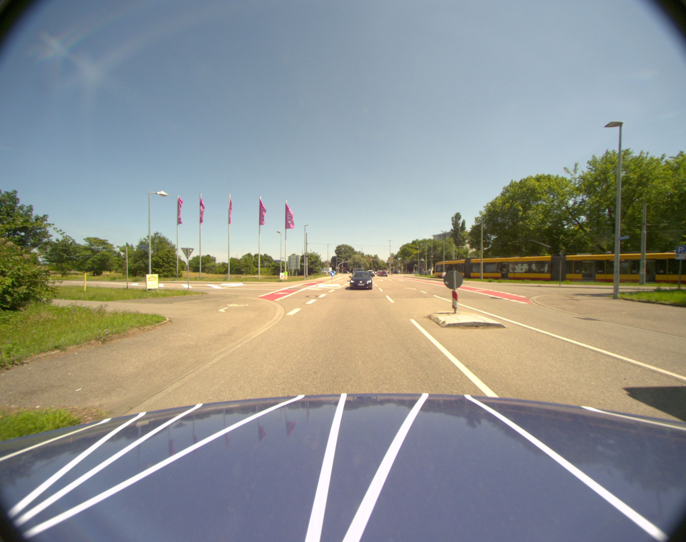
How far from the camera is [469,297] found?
14.3 m

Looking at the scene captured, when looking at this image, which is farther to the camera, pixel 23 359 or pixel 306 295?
pixel 306 295

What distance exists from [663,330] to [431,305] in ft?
21.6

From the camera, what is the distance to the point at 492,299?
13.6 meters

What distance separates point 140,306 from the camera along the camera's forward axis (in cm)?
1060

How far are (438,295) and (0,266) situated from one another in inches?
716

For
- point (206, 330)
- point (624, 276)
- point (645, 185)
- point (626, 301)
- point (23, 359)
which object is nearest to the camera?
point (23, 359)

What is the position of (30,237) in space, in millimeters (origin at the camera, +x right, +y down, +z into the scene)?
(-22484, -2573, 17243)

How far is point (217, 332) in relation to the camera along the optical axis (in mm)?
6499

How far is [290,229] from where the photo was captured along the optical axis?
36.1 meters

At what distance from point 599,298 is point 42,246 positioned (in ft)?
121

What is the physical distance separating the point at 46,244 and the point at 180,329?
20.9 metres

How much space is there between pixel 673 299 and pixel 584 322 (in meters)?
5.64

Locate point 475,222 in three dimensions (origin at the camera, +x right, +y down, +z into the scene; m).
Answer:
(28.26, -10.92, 51.68)

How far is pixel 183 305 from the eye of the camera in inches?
445

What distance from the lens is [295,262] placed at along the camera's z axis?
6926 centimetres

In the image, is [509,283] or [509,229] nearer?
[509,283]

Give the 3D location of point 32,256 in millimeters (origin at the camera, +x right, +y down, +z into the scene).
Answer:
(-10547, -566, 8151)

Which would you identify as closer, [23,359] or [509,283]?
[23,359]

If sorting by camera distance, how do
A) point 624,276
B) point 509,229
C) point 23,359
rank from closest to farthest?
1. point 23,359
2. point 624,276
3. point 509,229

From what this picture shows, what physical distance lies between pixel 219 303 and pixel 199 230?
2559 cm

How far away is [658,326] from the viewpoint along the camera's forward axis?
23.4ft

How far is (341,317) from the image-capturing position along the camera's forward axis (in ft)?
28.4
